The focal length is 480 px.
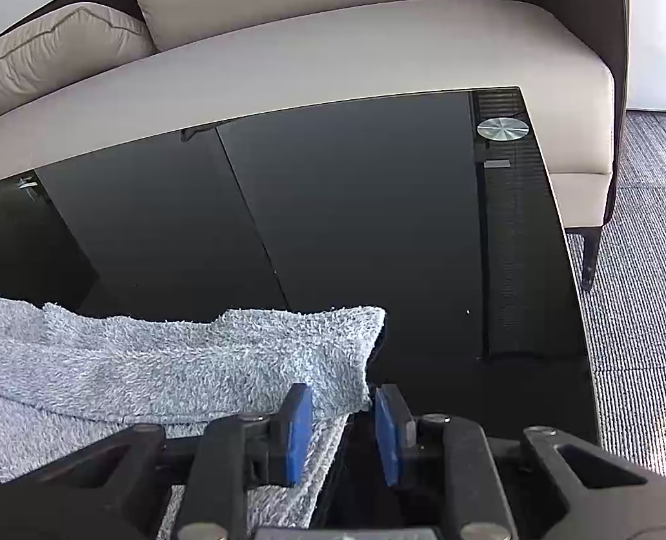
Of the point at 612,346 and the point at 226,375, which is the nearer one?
the point at 226,375

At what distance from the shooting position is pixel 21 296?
32.3cm

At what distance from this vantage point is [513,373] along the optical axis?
18.0 centimetres

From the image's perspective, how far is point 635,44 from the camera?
1.03 metres

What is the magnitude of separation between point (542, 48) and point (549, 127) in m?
0.12

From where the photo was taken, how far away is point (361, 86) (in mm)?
544

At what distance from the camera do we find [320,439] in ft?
0.53

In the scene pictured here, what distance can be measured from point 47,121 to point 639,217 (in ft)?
4.23

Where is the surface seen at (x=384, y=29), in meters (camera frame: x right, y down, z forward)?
(0.084, -0.406, 0.731)

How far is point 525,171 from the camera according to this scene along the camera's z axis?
0.28 metres

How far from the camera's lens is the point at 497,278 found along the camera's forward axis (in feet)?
0.72

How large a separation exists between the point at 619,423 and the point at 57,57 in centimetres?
150.0

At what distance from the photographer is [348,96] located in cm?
52.7

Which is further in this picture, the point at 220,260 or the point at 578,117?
the point at 578,117

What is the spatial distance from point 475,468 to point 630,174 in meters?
1.17

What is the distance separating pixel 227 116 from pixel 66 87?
879 mm

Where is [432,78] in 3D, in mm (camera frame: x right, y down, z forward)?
(116, -229, 528)

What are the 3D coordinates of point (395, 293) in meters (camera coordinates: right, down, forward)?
(0.030, 0.011, 0.228)

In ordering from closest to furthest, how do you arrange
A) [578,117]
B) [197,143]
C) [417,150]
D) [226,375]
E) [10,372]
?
[226,375] < [10,372] < [417,150] < [197,143] < [578,117]

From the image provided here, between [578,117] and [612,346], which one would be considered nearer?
[578,117]

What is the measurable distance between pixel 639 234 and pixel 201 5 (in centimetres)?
112.7

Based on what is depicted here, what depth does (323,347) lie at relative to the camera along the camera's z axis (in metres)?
0.17

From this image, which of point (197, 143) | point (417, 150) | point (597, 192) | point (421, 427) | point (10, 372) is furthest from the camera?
point (597, 192)
